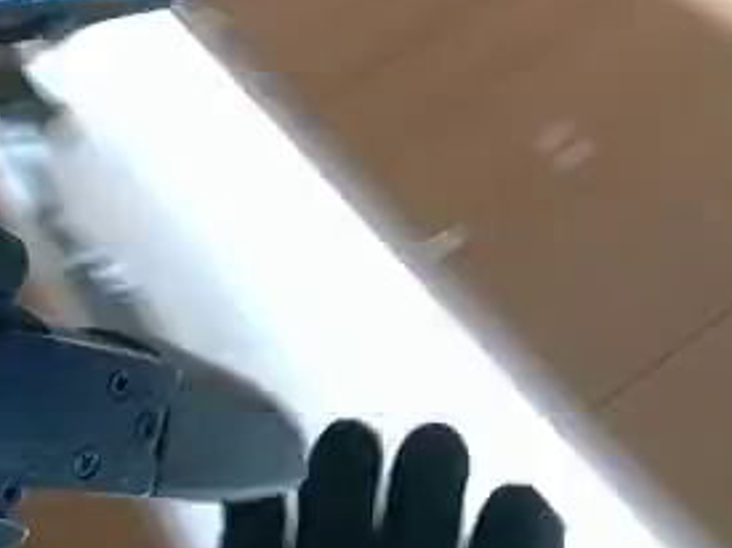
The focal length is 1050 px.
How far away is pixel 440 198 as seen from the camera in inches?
87.36

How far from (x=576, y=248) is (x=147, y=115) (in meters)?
1.177

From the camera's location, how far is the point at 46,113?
9.315 ft

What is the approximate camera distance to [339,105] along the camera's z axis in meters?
2.442

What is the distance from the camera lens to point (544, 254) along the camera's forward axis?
2.084 metres

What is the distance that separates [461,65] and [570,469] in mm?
968

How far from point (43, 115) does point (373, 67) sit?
0.991 meters

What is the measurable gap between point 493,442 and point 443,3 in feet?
3.691

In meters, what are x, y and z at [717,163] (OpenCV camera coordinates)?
(0.673, -0.218, 2.103)

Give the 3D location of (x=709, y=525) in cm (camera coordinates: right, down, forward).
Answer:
(53.1, 38.9, 176.3)

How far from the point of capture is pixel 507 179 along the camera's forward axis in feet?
7.214

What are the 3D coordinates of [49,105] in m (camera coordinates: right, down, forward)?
(-0.895, -0.476, 2.851)

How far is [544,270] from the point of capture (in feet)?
6.780

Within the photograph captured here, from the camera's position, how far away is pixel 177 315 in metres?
2.279

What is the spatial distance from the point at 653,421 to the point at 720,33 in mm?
913

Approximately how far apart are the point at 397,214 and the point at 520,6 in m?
0.632

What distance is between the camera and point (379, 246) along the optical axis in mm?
2232

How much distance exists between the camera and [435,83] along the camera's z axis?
2396 mm
